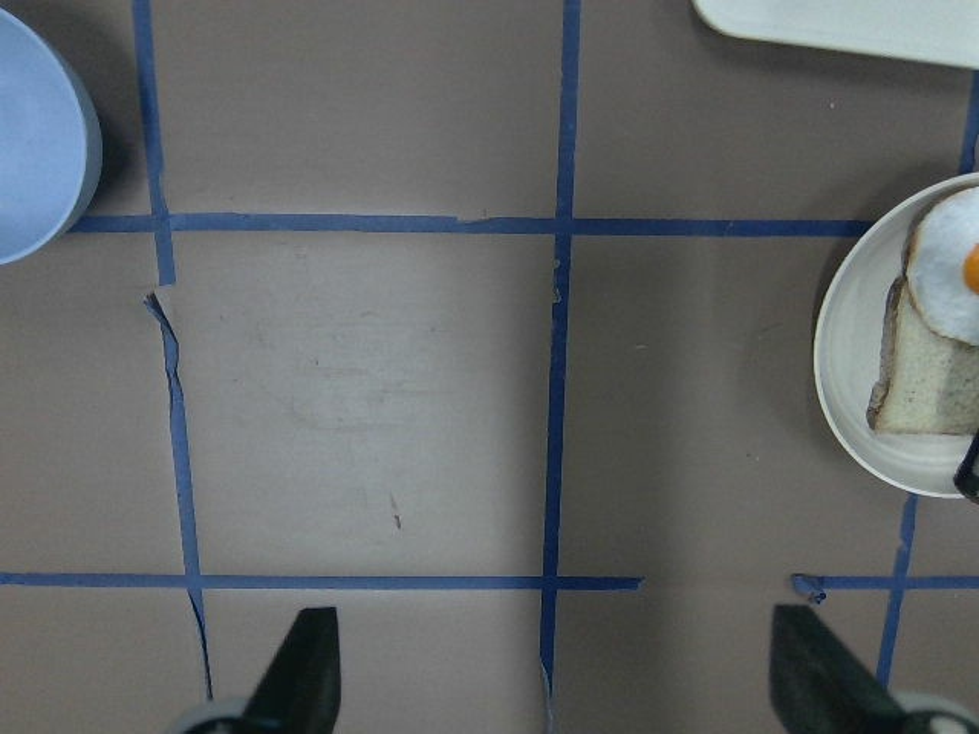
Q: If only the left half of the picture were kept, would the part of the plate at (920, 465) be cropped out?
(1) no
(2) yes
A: (2)
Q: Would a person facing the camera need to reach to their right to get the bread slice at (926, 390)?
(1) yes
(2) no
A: (2)
